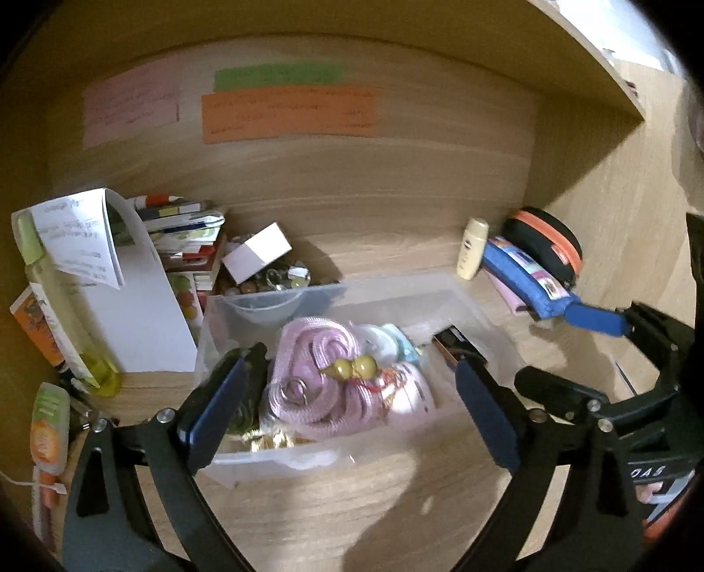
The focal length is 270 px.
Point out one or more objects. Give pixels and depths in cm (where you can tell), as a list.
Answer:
- pink cord (308, 352)
- gold gourd charm (357, 368): 17.9 cm
- clear plastic bin (462, 304)

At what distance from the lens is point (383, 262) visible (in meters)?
0.41

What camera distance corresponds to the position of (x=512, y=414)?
66mm

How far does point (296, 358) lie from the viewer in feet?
0.60

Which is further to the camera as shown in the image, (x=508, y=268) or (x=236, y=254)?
(x=508, y=268)

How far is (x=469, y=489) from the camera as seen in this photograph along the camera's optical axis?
0.16 m

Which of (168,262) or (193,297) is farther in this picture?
(193,297)

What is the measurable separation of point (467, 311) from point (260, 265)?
21.8 centimetres

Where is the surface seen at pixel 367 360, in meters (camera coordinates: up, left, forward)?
(-0.052, -0.011, 0.180)

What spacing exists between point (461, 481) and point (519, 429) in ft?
0.55

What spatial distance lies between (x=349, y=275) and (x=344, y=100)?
0.803 ft

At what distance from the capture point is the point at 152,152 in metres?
0.22

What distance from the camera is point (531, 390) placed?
10.8 centimetres

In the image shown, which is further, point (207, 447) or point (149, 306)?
point (149, 306)

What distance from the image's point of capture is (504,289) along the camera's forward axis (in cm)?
37.6

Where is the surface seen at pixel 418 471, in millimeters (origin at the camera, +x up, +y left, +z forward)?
(-154, -55, 180)

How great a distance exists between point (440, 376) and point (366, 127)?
0.29m

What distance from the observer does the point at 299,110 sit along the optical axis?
0.849 ft
